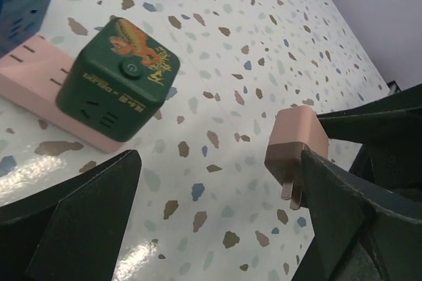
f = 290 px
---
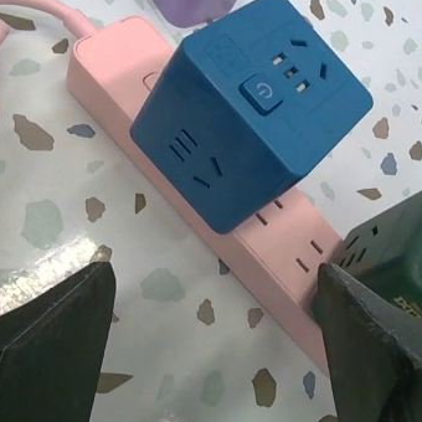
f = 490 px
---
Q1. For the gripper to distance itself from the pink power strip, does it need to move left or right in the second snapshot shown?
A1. Left.

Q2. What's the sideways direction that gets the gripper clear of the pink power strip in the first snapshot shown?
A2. Right.

